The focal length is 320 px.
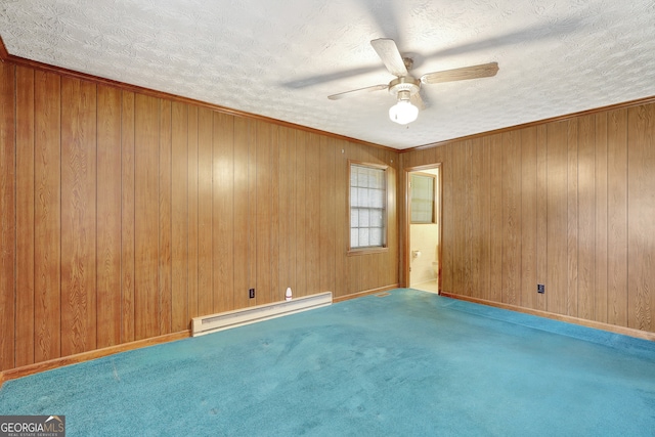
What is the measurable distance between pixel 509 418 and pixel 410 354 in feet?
3.31

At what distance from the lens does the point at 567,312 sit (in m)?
3.96

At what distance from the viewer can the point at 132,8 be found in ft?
6.34

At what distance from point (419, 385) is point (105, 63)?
3.64 m

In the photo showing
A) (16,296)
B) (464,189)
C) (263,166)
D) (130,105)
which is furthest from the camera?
(464,189)

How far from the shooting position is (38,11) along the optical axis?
196 centimetres

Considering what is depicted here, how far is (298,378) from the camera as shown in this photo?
8.32ft

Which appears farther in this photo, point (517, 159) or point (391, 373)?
point (517, 159)

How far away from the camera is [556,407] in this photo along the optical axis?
2146 mm

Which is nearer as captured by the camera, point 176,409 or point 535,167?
point 176,409

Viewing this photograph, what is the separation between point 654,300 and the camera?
3369 millimetres

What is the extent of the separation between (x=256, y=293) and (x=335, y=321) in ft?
3.47

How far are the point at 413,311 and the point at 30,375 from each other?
404cm

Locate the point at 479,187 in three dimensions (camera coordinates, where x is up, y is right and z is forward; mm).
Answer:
(470, 2327, 4824)

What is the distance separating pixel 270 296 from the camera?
414 centimetres

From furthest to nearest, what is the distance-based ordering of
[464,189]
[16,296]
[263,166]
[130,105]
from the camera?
[464,189], [263,166], [130,105], [16,296]

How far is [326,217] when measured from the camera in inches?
189

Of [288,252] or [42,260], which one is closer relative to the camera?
[42,260]

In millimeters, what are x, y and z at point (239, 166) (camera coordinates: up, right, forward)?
(641, -1075, 3871)

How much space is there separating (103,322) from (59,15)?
2.50m

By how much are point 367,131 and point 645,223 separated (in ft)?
11.1

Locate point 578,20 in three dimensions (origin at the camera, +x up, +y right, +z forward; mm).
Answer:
(1273, 1620, 2031)

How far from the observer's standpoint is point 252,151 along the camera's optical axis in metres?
3.98
